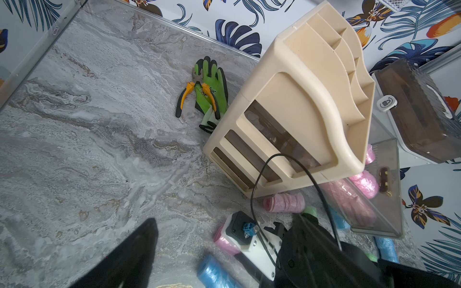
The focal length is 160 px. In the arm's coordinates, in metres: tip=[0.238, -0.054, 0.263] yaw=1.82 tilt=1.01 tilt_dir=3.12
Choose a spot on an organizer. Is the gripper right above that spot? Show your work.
Organizer: pixel (300, 110)
Going straight down, the gripper lands at: (175, 227)
Error right in the picture ~ 0.087 m
Error up in the picture ~ 0.105 m
Picture right, in the arm's axes = (cos(yaw), sin(yaw)) = (cos(1.82), sin(1.82)) = (-0.247, 0.969)
Picture up, in the arm's axes = (-sin(yaw), cos(yaw)) = (-0.969, -0.247)
Move = error right * picture right + error up * picture up = 0.087 * (-0.247, 0.969) + 0.105 * (-0.969, -0.247) = (-0.123, 0.058) m
Goal = tip + move = (0.238, -0.054) + (-0.123, 0.058) = (0.115, 0.004) m
Length of the move = sqrt((-0.123)**2 + 0.058**2) = 0.136 m
Lined up (within 0.02 m)? 0.136 >= 0.02, so no
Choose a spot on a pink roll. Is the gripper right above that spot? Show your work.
Pink roll: pixel (284, 202)
Going straight down, the gripper lands at: (175, 227)
Error right in the picture ~ 0.232 m
Error up in the picture ~ 0.046 m
Picture right, in the arm's axes = (cos(yaw), sin(yaw)) = (cos(1.82), sin(1.82)) = (-0.247, 0.969)
Picture up, in the arm's axes = (-sin(yaw), cos(yaw)) = (-0.969, -0.247)
Move = error right * picture right + error up * picture up = 0.232 * (-0.247, 0.969) + 0.046 * (-0.969, -0.247) = (-0.102, 0.213) m
Goal = tip + move = (0.238, -0.054) + (-0.102, 0.213) = (0.136, 0.159) m
Length of the move = sqrt((-0.102)**2 + 0.213**2) = 0.236 m
Lined up (within 0.02 m)? 0.236 >= 0.02, so no
